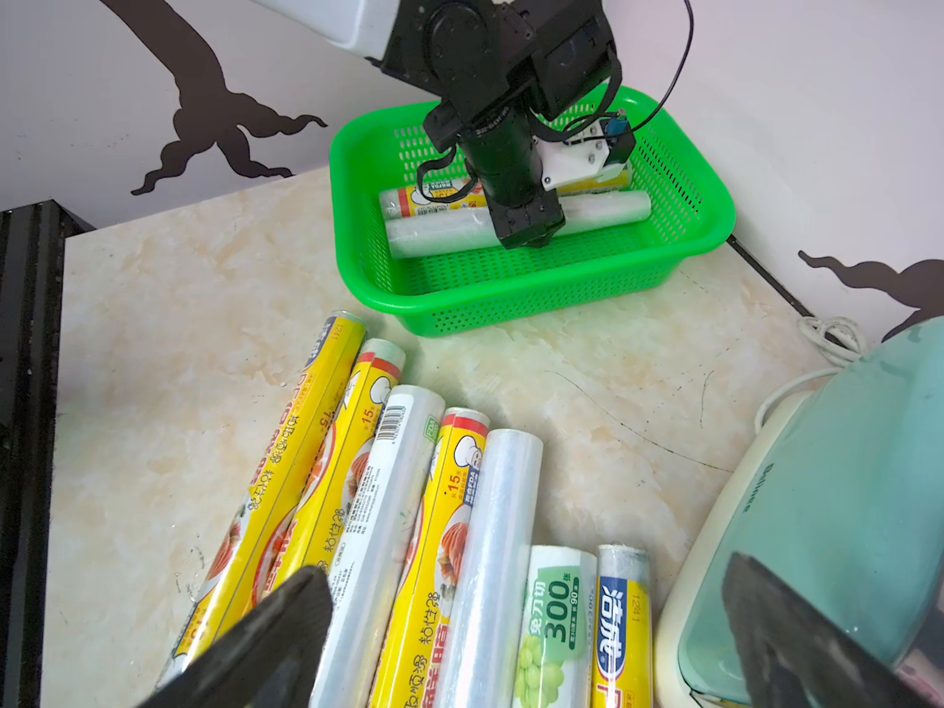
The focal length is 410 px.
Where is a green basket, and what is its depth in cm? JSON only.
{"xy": [383, 150], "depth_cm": 47.8}
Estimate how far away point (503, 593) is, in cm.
27.4
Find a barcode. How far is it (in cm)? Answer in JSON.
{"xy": [391, 419], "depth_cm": 32.7}
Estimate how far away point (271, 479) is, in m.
0.306
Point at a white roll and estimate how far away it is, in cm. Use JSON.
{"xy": [472, 701], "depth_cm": 24.4}
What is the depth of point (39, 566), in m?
0.303
